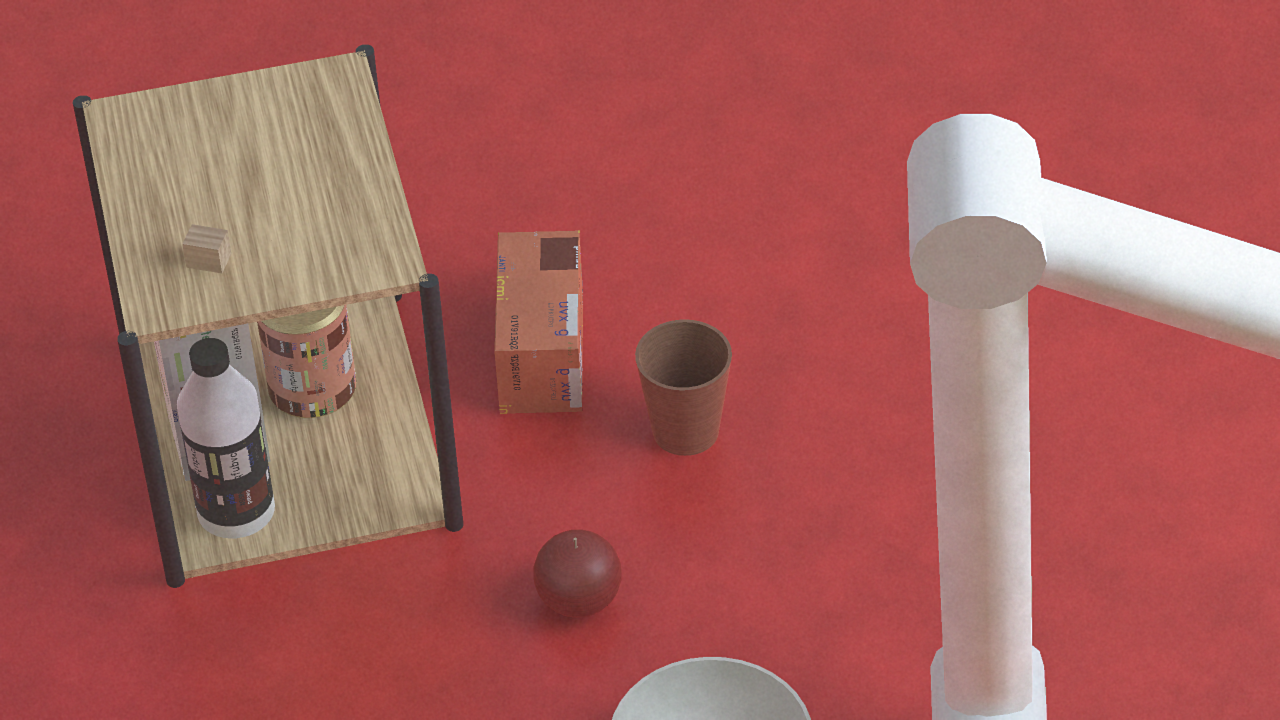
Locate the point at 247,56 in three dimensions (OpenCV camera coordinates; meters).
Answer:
(-0.362, -0.280, 3.229)

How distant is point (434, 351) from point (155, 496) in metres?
0.250

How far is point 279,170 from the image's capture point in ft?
8.905

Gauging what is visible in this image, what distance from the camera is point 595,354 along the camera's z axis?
2960mm

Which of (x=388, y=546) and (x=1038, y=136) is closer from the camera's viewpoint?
(x=388, y=546)

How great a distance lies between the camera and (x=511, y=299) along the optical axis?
289.9 cm

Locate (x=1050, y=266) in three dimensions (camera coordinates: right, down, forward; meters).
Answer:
(0.256, -0.058, 2.180)

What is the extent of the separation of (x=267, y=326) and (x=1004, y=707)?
705 mm

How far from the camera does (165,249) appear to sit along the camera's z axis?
2.659m

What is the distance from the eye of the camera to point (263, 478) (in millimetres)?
2796

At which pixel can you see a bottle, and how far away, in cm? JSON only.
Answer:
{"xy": [224, 444], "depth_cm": 273.9}

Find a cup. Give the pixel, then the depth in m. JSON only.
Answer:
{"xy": [684, 383], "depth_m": 2.897}

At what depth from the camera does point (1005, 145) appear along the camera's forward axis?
2.179 meters

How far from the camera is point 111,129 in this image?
2.751 metres

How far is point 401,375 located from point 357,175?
0.279 m

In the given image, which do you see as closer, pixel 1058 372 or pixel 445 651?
pixel 445 651

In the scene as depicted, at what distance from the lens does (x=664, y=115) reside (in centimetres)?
315.8

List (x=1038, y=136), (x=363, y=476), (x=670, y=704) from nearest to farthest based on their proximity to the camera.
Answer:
(x=670, y=704)
(x=363, y=476)
(x=1038, y=136)

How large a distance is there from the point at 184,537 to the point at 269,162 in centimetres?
32.4
